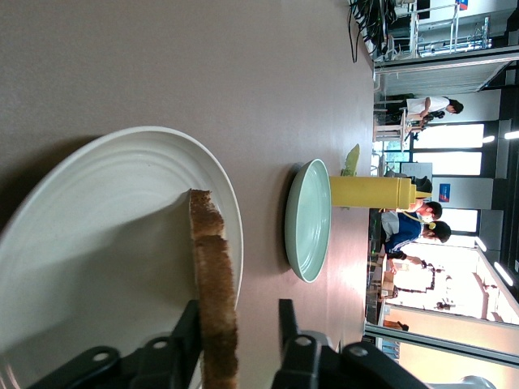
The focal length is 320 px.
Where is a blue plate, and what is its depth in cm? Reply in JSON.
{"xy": [309, 206], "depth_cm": 55.8}
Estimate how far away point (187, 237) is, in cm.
24.4
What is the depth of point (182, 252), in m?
0.24
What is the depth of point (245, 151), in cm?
34.5
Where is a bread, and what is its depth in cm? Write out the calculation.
Location: (213, 271)
Opposite edges: (198, 290), (232, 287)
Size in the image = sqrt((232 - 198)^2 + (290 - 287)^2) = 34 px
True size ≈ 1.5 cm
Depth = focal length * true size / size in the image = 320 * 1.5 / 34 = 14.1 cm
